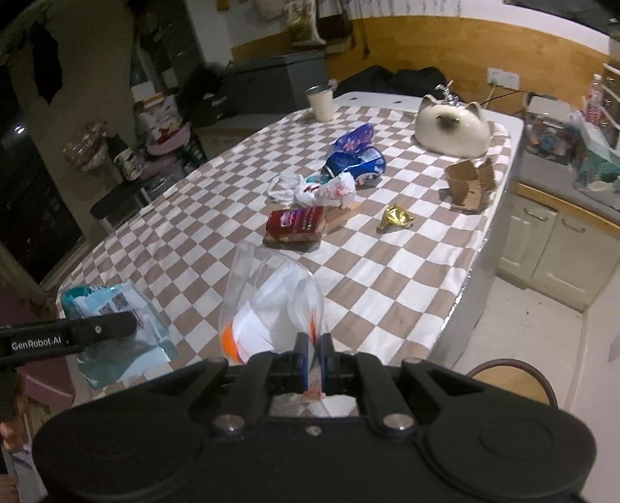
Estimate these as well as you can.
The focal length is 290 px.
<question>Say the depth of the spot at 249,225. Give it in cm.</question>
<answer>Depth: 49.7 centimetres.</answer>
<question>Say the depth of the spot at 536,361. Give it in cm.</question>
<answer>Depth: 85.8 centimetres.</answer>
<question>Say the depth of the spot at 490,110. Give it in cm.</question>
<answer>Depth: 111.0 centimetres.</answer>
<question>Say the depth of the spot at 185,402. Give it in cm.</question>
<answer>Depth: 5.9 centimetres.</answer>
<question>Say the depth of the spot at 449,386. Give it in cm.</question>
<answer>Depth: 7.2 centimetres.</answer>
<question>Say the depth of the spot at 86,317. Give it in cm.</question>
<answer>Depth: 15.9 centimetres.</answer>
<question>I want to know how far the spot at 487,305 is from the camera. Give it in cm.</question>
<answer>108.5 centimetres.</answer>
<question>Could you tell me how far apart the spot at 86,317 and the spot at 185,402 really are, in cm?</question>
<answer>About 17.0 centimetres apart.</answer>
